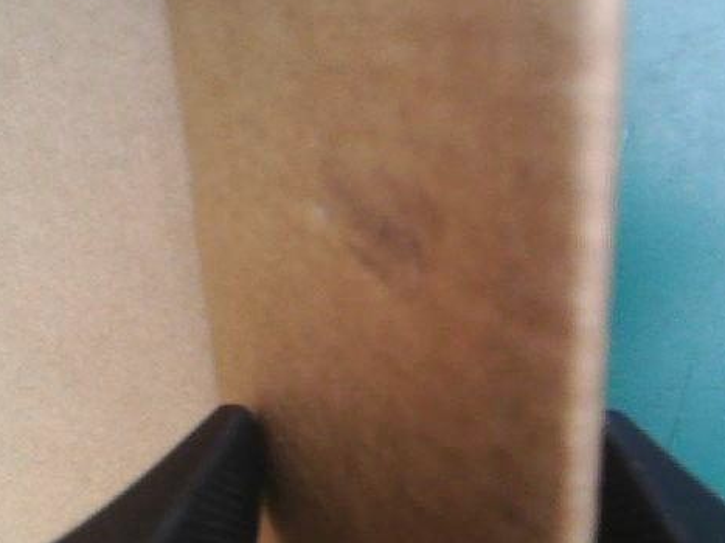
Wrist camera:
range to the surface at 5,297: 7in
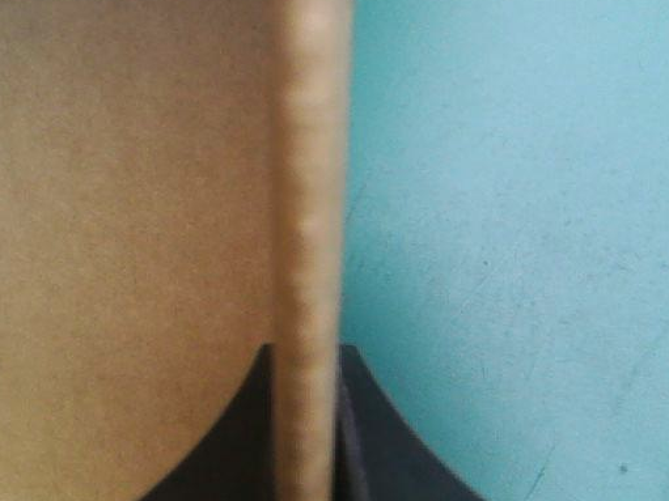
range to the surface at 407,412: 13in
